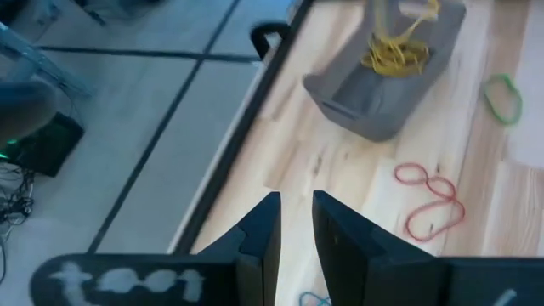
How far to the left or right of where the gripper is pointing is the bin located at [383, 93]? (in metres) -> right 0.158
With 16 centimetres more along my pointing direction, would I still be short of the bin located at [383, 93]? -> yes
